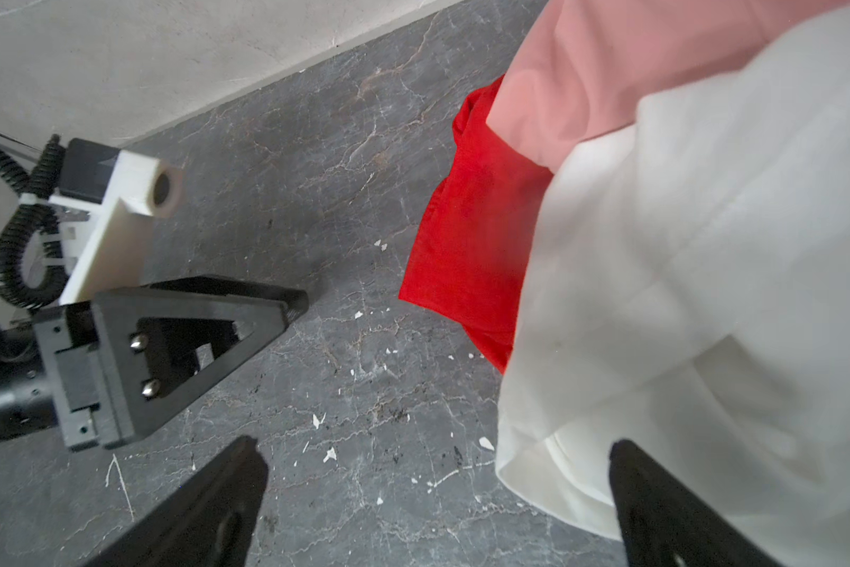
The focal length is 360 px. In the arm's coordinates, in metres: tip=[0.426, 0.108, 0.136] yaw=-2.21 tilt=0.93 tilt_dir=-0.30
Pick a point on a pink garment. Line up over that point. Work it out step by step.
Pink garment: at (663, 9)
Going straight down, the gripper lands at: (522, 428)
Offset right in the image: about 0.086 m
Offset up in the image: about 0.135 m
Image right, in the arm's axes = (cos(yaw), sin(yaw)) = (cos(-2.21), sin(-2.21)) = (-0.597, -0.803)
Image up, in the arm's axes = (-sin(yaw), cos(yaw)) = (0.803, -0.597)
Move = offset right * image right + offset up * image up = 0.086 * (-0.597, -0.803) + 0.135 * (0.803, -0.597) = (0.057, -0.150) m
Target = tip + move = (0.426, 0.108) + (0.057, -0.150) = (0.483, -0.042) m
Distance to move = sqrt(0.057^2 + (-0.150)^2) = 0.160 m
Lined up before moving (within 0.02 m)? 0.160 >= 0.02, so no
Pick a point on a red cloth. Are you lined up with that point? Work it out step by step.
Red cloth: at (473, 241)
Going straight down, the gripper lands at: (522, 428)
Offset right in the image: about -0.011 m
Offset up in the image: about 0.093 m
Image right, in the arm's axes = (cos(yaw), sin(yaw)) = (cos(-2.21), sin(-2.21)) = (-0.597, -0.803)
Image up, in the arm's axes = (-sin(yaw), cos(yaw)) = (0.803, -0.597)
Move = offset right * image right + offset up * image up = -0.011 * (-0.597, -0.803) + 0.093 * (0.803, -0.597) = (0.081, -0.047) m
Target = tip + move = (0.426, 0.108) + (0.081, -0.047) = (0.507, 0.061) m
Distance to move = sqrt(0.081^2 + (-0.047)^2) = 0.094 m
Lined up (within 0.02 m)? 0.094 >= 0.02, so no
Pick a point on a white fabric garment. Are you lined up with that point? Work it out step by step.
White fabric garment: at (740, 318)
Going straight down, the gripper lands at: (522, 428)
Offset right in the image: about 0.077 m
Offset up in the image: about 0.029 m
Image right, in the arm's axes = (cos(yaw), sin(yaw)) = (cos(-2.21), sin(-2.21)) = (-0.597, -0.803)
Image up, in the arm's axes = (-sin(yaw), cos(yaw)) = (0.803, -0.597)
Move = offset right * image right + offset up * image up = 0.077 * (-0.597, -0.803) + 0.029 * (0.803, -0.597) = (-0.023, -0.079) m
Target = tip + move = (0.426, 0.108) + (-0.023, -0.079) = (0.403, 0.029) m
Distance to move = sqrt((-0.023)^2 + (-0.079)^2) = 0.082 m
Lined up (within 0.02 m)? 0.082 >= 0.02, so no
